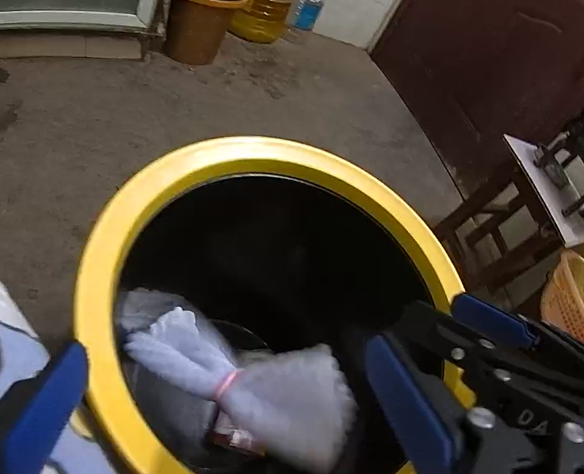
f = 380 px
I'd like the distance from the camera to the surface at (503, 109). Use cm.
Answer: 120.8 cm
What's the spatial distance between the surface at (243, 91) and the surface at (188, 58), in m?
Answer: 0.218 m
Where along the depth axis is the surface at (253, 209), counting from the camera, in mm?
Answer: 299 mm
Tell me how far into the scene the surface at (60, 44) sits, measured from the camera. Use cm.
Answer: 87.5 cm
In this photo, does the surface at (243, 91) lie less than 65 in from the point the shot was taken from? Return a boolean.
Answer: true
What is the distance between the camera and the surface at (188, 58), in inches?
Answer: 43.7 in
